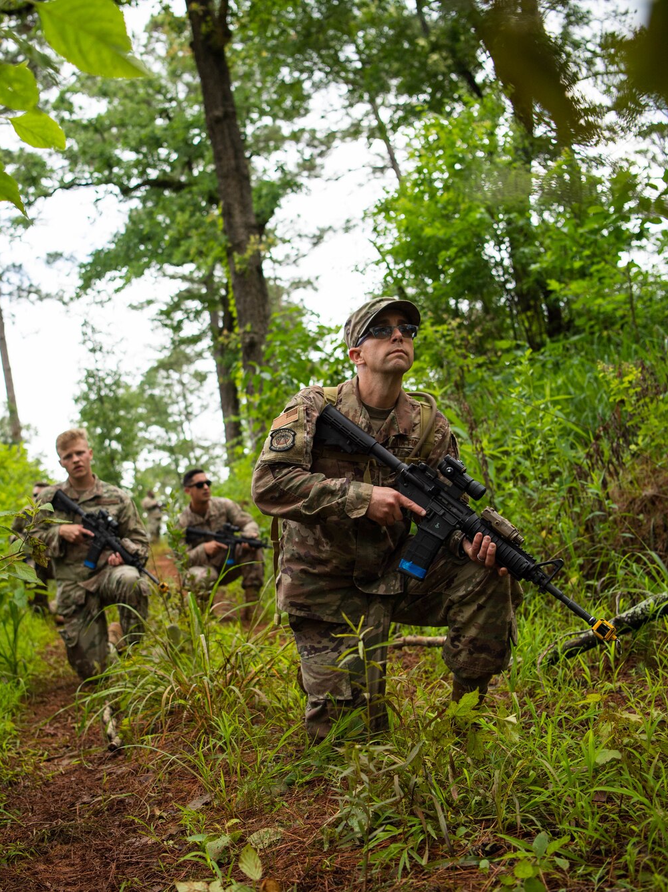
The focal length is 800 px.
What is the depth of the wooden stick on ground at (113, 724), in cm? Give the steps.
Edges: (106, 703), (115, 751)
Real span: about 24.6 cm
Span in pixels = sqrt((115 - 106)^2 + (751 - 703)^2) = 49 px
Depth = focal length * real span / span in pixels = 800 * 24.6 / 49 = 401.6 cm
